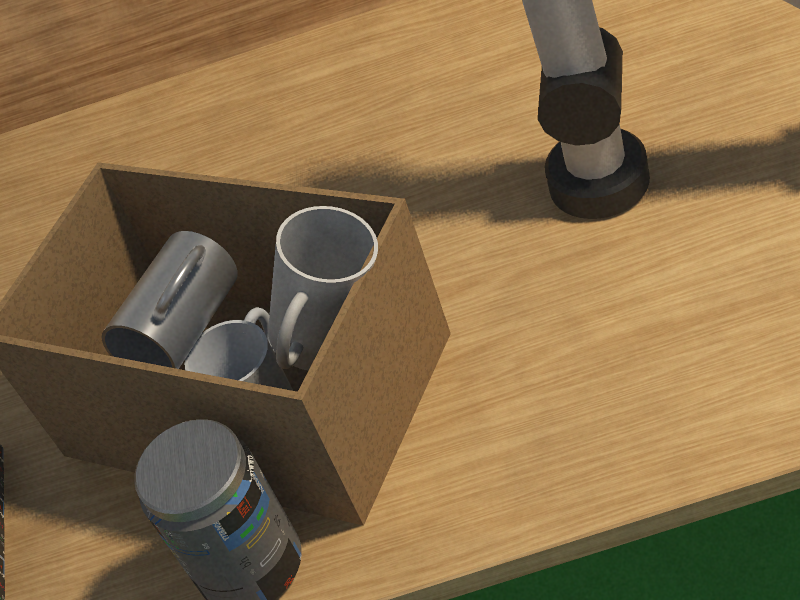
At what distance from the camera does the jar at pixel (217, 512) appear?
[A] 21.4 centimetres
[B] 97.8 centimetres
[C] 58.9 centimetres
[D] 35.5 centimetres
B
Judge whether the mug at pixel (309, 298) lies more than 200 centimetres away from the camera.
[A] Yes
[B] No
B
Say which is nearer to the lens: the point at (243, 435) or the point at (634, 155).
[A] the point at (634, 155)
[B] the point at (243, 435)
B
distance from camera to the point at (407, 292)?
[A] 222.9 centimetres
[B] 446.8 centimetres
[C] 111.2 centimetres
C
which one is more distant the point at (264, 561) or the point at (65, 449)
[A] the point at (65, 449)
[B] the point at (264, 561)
A
